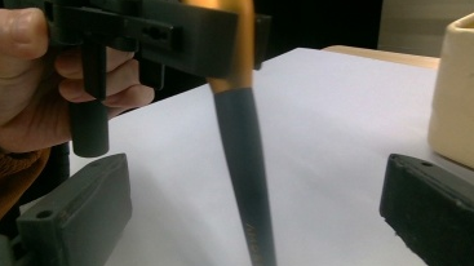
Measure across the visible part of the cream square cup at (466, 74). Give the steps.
Physical span: about 11.4 cm
Opposite edges: (466, 16), (466, 165)
Apparent span = 165 - 16 = 149 px
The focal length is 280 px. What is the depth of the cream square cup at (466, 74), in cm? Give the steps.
Distance = focal length * physical span / apparent span = 280 * 11.4 / 149 = 21.4 cm
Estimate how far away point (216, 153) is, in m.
0.33
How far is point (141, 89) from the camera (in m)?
0.19
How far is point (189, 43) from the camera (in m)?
0.10
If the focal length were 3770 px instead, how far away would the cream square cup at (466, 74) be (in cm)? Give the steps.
Distance = focal length * physical span / apparent span = 3770 * 11.4 / 149 = 288.4 cm
